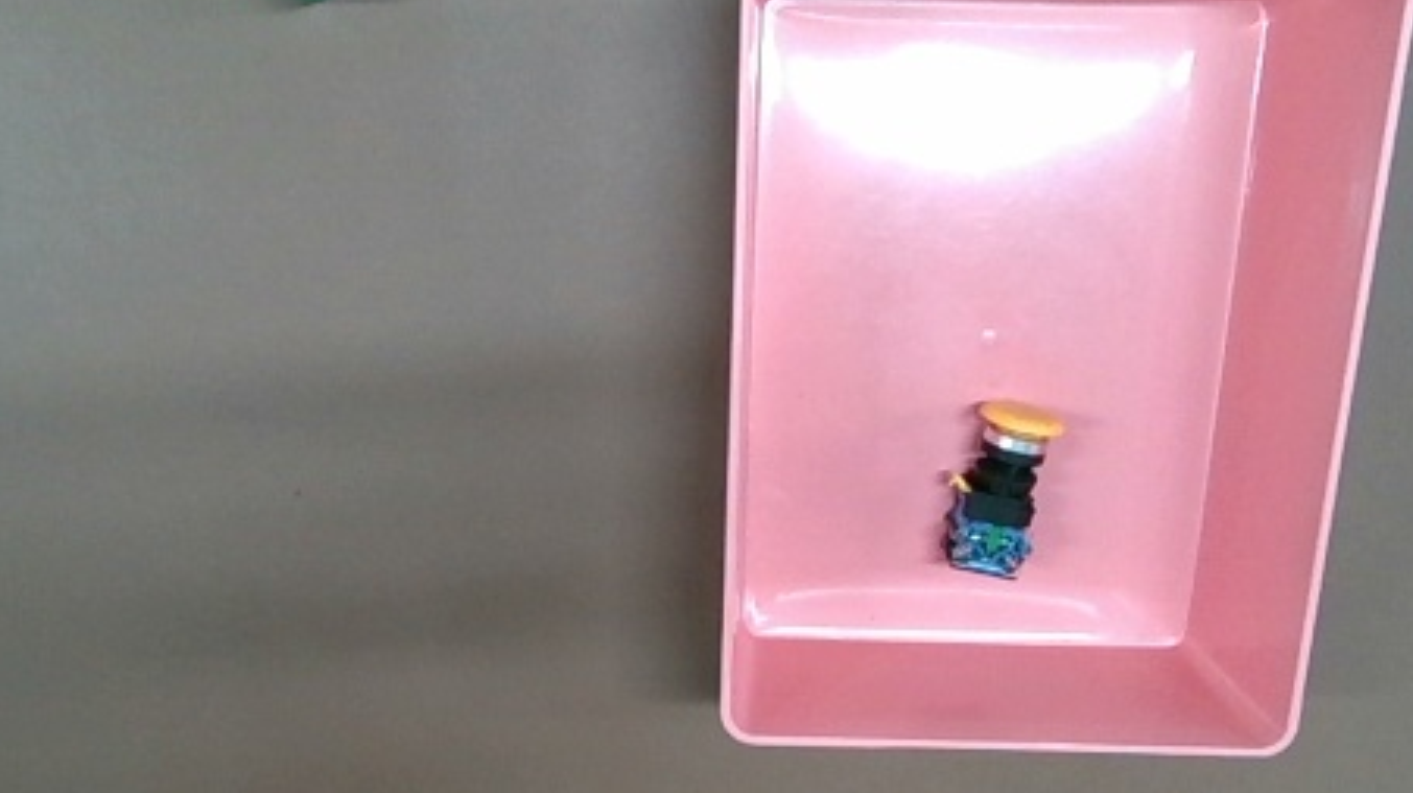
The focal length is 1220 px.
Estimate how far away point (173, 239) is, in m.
0.566
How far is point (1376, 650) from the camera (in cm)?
60.0
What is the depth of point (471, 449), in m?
0.588
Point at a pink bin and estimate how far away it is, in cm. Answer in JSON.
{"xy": [1060, 161], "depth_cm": 54.2}
